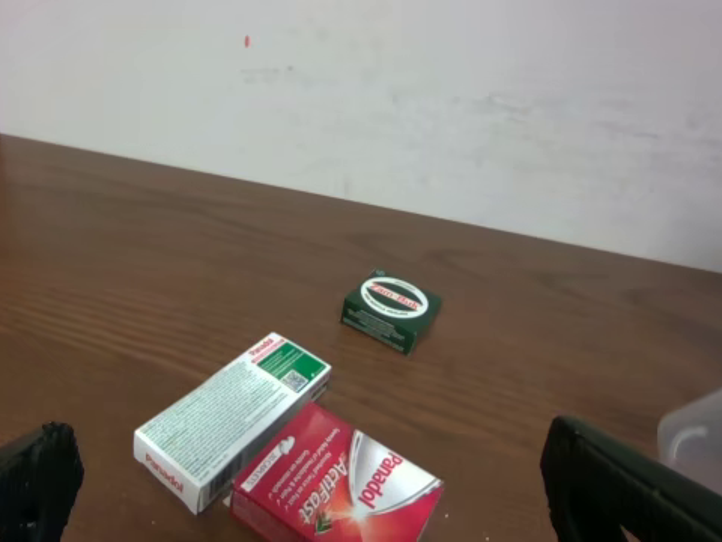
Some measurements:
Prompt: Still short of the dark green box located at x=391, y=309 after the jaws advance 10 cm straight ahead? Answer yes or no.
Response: yes

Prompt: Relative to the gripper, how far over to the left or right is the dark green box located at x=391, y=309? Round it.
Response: Probably 7 cm to the right.

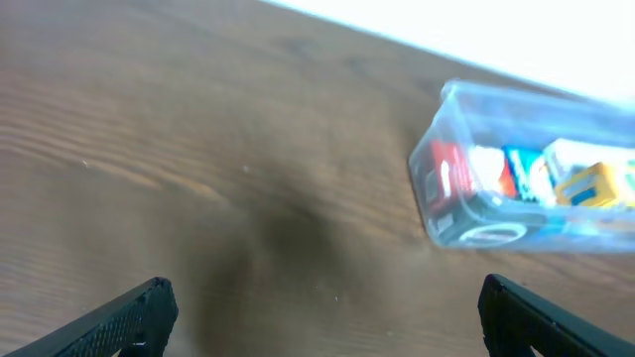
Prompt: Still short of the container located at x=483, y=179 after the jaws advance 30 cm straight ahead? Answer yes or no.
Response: no

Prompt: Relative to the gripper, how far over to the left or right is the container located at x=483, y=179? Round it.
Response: Probably 12 cm to the right.

